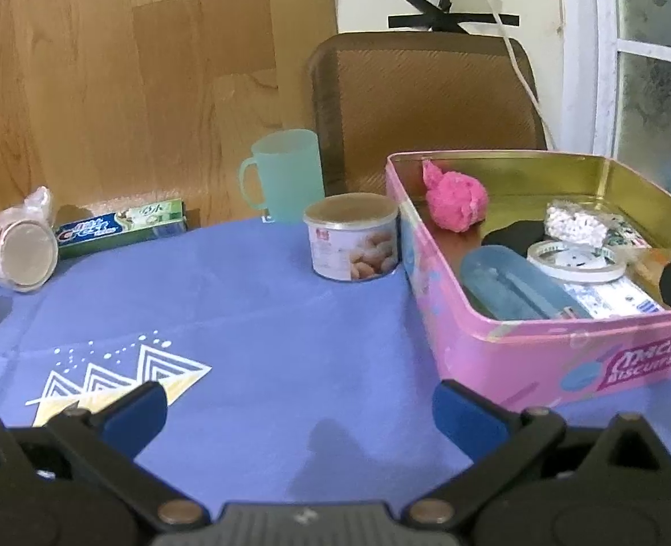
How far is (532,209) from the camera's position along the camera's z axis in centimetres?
46.4

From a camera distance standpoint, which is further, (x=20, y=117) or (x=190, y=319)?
(x=20, y=117)

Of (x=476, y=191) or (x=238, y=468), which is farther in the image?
(x=476, y=191)

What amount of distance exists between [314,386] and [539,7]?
698 millimetres

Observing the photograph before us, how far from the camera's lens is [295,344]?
30.4 cm

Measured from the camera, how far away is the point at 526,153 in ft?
1.52

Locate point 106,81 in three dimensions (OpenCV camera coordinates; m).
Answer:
(-0.299, -0.259, 0.464)

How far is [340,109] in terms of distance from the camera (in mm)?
541

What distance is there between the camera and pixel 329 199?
0.41m

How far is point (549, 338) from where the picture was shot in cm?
20.0

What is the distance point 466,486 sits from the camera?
0.213ft

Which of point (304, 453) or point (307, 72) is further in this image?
point (307, 72)

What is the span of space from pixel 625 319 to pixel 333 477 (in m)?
0.18

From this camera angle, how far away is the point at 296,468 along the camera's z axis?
0.21 metres

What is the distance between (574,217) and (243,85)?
0.43 m

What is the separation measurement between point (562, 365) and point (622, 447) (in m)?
0.15

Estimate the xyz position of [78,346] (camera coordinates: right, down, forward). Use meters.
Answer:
(-0.217, 0.062, 0.309)

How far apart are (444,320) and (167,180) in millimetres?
454

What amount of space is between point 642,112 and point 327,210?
1.886 ft

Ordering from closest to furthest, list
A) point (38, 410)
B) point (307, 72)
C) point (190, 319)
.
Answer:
1. point (38, 410)
2. point (190, 319)
3. point (307, 72)

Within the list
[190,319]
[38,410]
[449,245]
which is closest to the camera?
[38,410]

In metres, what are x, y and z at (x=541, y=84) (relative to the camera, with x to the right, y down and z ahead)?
(0.361, -0.325, 0.622)

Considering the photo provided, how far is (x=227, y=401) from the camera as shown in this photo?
0.843ft
